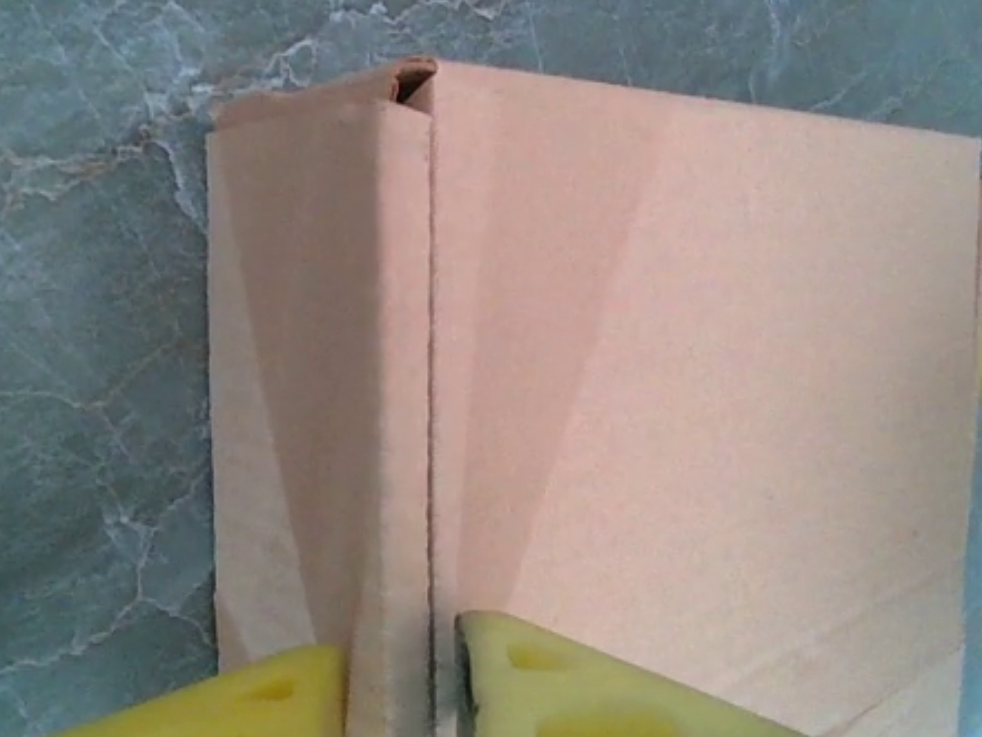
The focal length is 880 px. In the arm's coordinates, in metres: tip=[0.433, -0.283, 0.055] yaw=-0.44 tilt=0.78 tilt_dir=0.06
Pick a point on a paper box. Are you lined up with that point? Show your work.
Paper box: pixel (597, 361)
Where the gripper would land, going straight down: (396, 660)
Offset right in the image ≈ 0.029 m
Offset up in the image ≈ 0.030 m
Image right, in the arm's axes = (cos(yaw), sin(yaw)) = (cos(-0.44), sin(-0.44)) = (0.905, -0.426)
Image up, in the arm's axes = (-sin(yaw), cos(yaw)) = (0.426, 0.905)
Move = offset right × image right + offset up × image up = 0.029 × (0.905, -0.426) + 0.030 × (0.426, 0.905) = (0.039, 0.015) m
Target = tip + move = (0.433, -0.283) + (0.039, 0.015) = (0.472, -0.268) m
Length of the move = √(0.039² + 0.015²) = 0.042 m
Lined up (within 0.02 m)? 0.042 ≥ 0.02, so no
